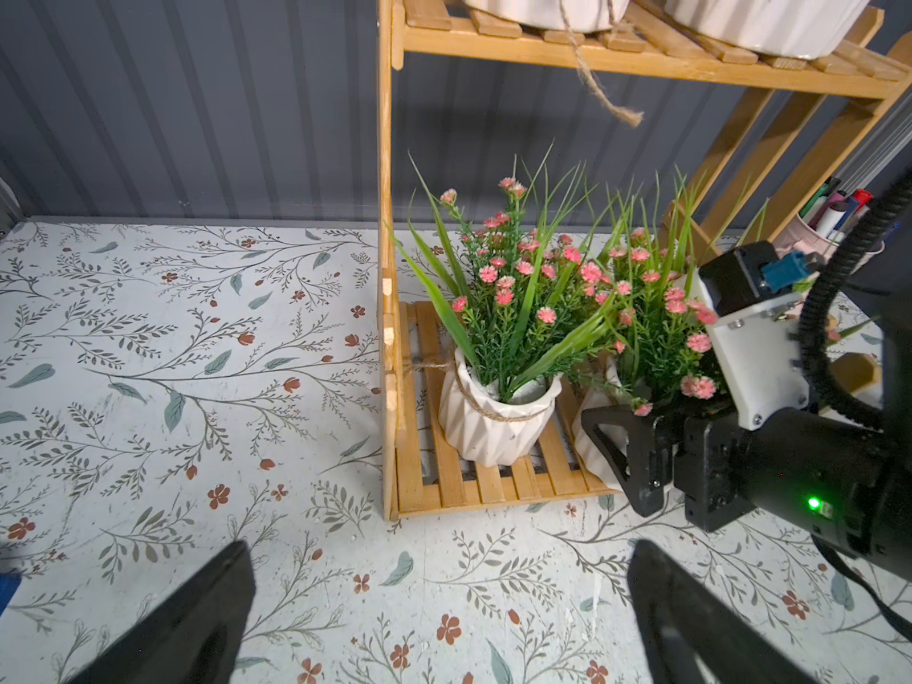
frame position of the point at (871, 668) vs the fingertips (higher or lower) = lower
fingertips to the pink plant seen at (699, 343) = 0.196 meters
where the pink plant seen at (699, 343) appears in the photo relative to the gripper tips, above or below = above
